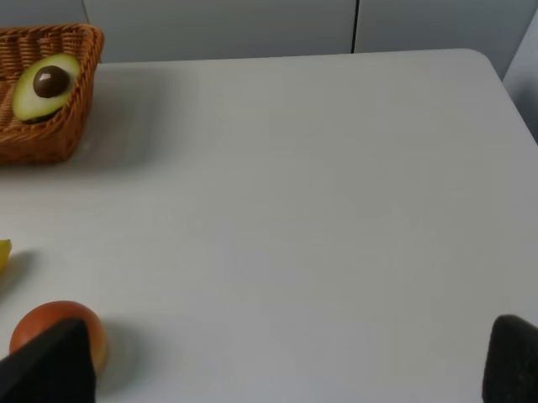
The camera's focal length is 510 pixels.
[request] Quick check: fingertips to the wicker basket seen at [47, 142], along the approach axis, how far? A rough figure will do.
[reply] 373 mm
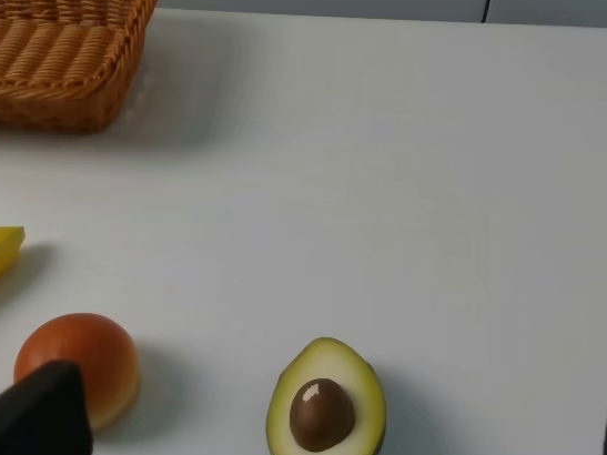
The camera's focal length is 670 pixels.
[request] Quick check: fingertips to the avocado seen at [326, 418], along the approach axis, how far? A rough figure will do.
[reply] 174 mm
